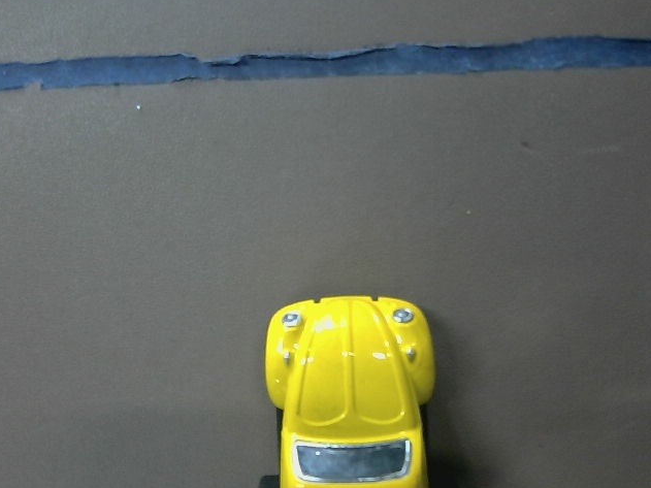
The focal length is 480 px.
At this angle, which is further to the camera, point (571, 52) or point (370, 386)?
point (571, 52)

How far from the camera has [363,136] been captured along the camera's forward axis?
149 millimetres

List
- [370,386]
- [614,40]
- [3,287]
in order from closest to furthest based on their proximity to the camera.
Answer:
[370,386] < [614,40] < [3,287]

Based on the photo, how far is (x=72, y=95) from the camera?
0.516ft

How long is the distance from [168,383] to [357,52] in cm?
12.2

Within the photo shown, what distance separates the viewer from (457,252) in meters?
0.148

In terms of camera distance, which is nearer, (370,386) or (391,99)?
(370,386)

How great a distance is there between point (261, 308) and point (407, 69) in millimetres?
87

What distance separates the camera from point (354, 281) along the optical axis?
15.1 centimetres

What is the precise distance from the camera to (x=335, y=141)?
0.150m

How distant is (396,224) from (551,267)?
4.8cm

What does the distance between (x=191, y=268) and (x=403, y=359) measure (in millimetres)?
75

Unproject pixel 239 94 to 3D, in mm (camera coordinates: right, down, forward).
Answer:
(-27, -47, 152)

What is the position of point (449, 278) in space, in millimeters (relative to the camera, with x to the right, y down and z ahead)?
(38, 11, 149)

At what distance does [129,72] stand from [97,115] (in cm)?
1.7

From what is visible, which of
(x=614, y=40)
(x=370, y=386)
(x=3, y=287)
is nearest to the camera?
(x=370, y=386)

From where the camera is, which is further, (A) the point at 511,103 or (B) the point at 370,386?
(A) the point at 511,103

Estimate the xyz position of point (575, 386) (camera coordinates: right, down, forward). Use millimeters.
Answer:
(76, 43, 146)

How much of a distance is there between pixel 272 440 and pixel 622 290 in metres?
0.118

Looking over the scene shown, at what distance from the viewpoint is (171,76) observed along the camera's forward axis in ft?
0.505

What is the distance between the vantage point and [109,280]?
159mm

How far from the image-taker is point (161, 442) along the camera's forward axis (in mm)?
159

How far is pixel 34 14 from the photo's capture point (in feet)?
0.516
